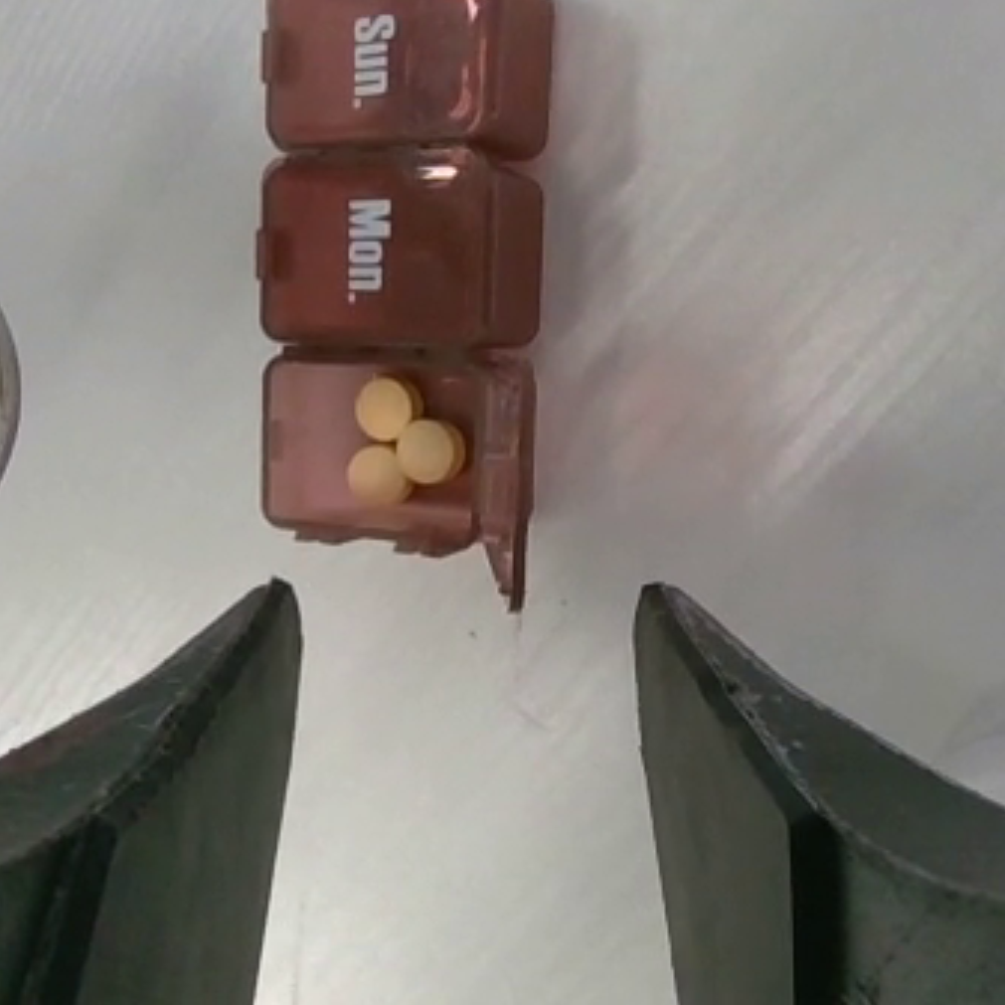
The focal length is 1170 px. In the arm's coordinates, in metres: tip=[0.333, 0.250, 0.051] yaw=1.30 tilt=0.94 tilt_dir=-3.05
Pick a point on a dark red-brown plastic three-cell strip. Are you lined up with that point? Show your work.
Dark red-brown plastic three-cell strip: pixel (410, 49)
Going straight down, the gripper lands at: (574, 580)
Offset right in the image ≈ -0.014 m
Offset up in the image ≈ 0.077 m
Image right, in the arm's axes = (cos(yaw), sin(yaw)) = (cos(1.30), sin(1.30)) = (0.267, 0.964)
Image up, in the arm's axes = (-sin(yaw), cos(yaw)) = (-0.964, 0.267)
Move = offset right × image right + offset up × image up = -0.014 × (0.267, 0.964) + 0.077 × (-0.964, 0.267) = (-0.078, 0.007) m
New position = tip + move = (0.333, 0.250) + (-0.078, 0.007) = (0.255, 0.257) m
Length of the move = √((-0.078)² + 0.007²) = 0.078 m
Lined up (within 0.02 m)? 0.078 ≥ 0.02, so no
